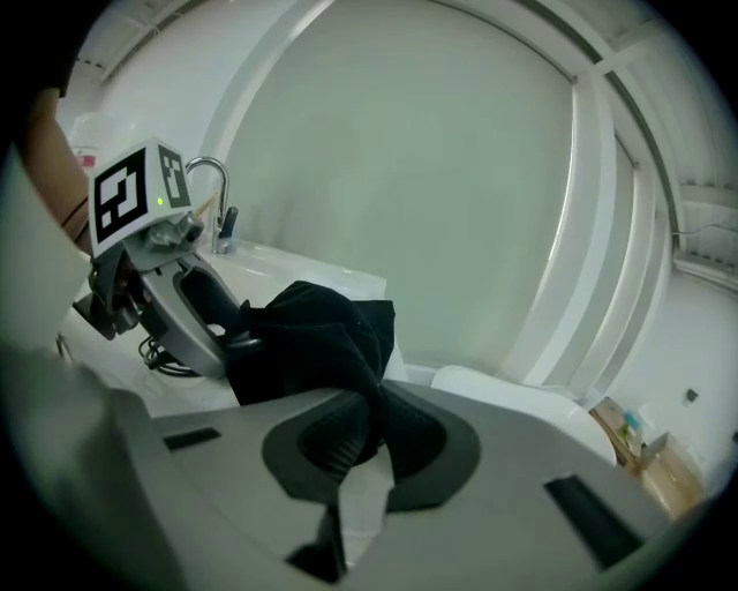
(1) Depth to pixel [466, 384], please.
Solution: approx. 52.7 centimeters
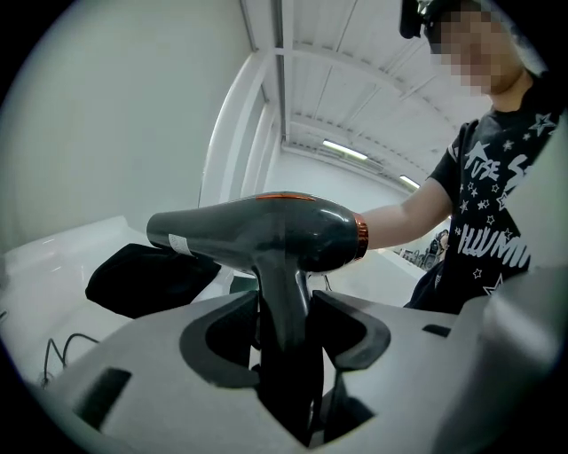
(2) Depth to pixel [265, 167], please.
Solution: approx. 275.5 centimeters
